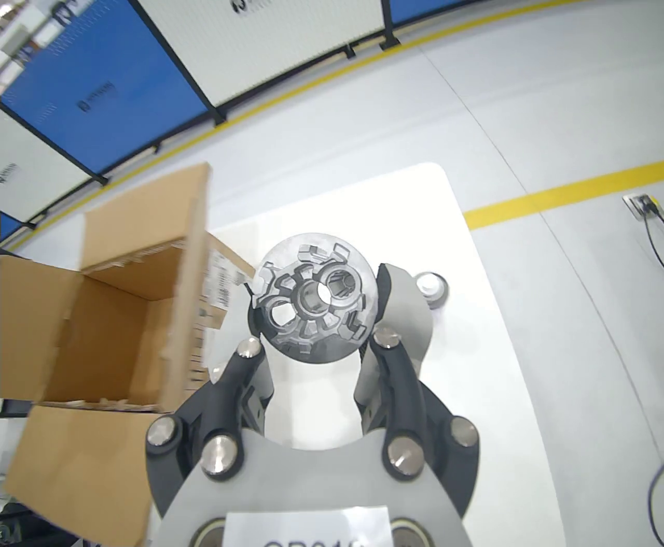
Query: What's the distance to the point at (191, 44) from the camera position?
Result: About 1.70 meters.
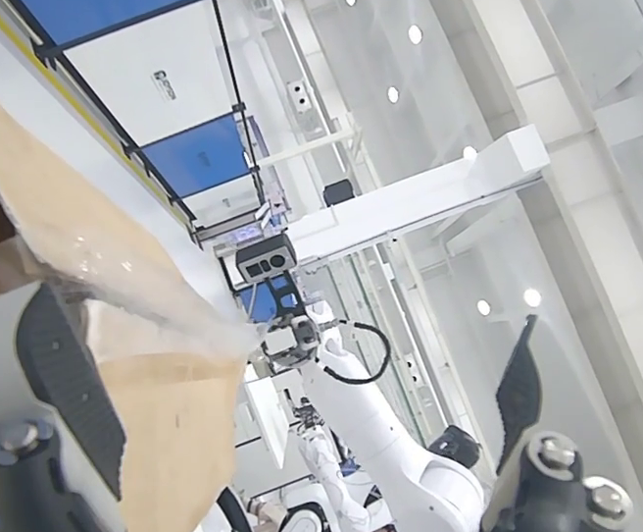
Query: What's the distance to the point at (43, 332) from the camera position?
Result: About 0.09 meters.
